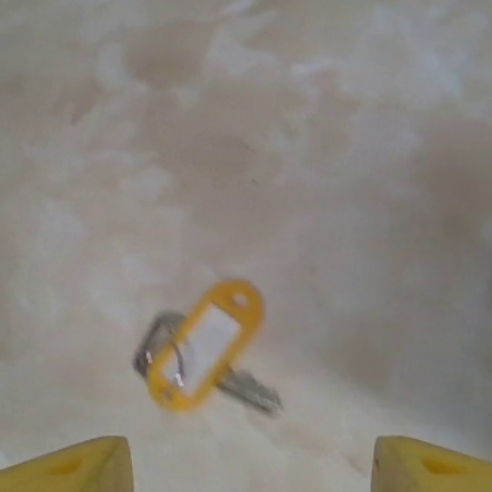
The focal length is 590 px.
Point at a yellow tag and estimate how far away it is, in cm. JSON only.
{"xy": [224, 320], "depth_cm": 19.8}
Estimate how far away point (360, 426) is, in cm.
17.8
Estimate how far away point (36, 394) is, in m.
0.206
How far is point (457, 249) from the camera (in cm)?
19.0
